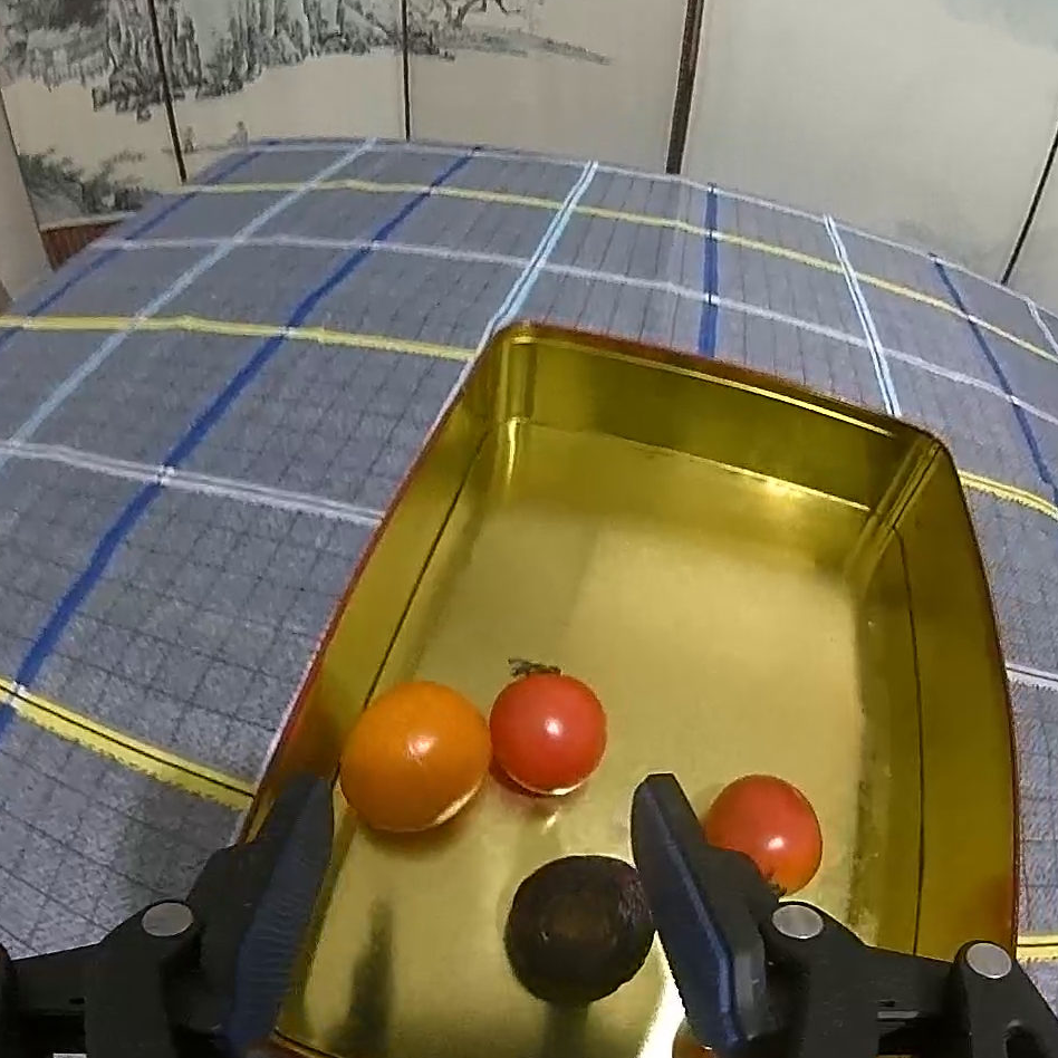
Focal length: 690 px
Operator: With the camera held level facing south, which way from centre lies the red tomato at x=757, y=816, east or west?
Robot: west
Operator: If a divider is placed between the red tomato at x=757, y=816 and the dark brown fruit at x=577, y=926, on which side of it in the image does the dark brown fruit at x=577, y=926 end up, right or left?
Robot: left
Operator: Does nudging the dark brown fruit at x=577, y=926 on its right side, as the camera sees it, move it closer or farther, relative to the orange fruit at x=416, y=750?
Robot: closer
